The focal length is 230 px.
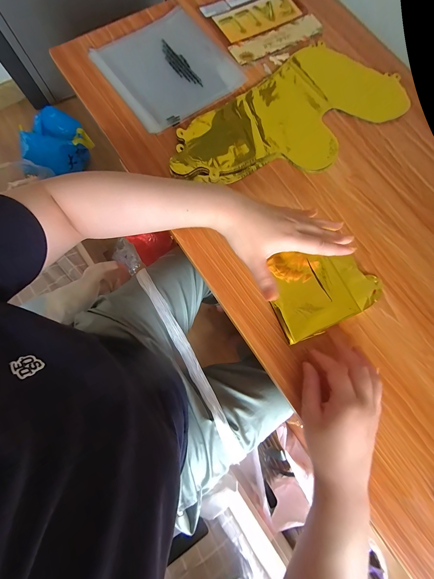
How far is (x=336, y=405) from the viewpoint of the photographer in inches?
9.74

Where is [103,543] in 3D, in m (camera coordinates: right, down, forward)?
(-0.086, 0.191, 0.171)

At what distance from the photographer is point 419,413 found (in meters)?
0.309

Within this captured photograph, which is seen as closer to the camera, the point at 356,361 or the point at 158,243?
the point at 356,361

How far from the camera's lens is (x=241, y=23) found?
16.85 inches

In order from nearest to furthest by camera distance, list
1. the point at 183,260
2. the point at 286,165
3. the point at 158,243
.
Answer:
the point at 286,165
the point at 183,260
the point at 158,243

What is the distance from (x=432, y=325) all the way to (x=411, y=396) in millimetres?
105

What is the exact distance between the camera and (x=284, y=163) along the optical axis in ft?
1.228

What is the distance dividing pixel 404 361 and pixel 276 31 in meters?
0.619

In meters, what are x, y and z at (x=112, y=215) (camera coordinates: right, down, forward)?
(-0.133, -0.094, 0.290)

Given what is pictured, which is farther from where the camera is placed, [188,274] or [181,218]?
[188,274]

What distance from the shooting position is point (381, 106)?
399 mm

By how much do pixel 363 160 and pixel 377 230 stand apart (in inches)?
5.02

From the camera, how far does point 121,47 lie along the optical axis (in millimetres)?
402

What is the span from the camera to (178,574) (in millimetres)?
528

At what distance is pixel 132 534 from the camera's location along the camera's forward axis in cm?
19.0

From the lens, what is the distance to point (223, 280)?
33.3cm

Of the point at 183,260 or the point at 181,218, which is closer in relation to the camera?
the point at 181,218

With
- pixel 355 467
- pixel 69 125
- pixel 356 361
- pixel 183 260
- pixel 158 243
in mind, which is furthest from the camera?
pixel 69 125

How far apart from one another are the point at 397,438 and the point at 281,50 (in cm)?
66.8

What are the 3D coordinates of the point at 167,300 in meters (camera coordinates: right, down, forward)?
(-0.118, 0.025, 0.544)

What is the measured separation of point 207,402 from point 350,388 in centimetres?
31.6

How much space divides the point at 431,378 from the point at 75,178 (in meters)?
0.547
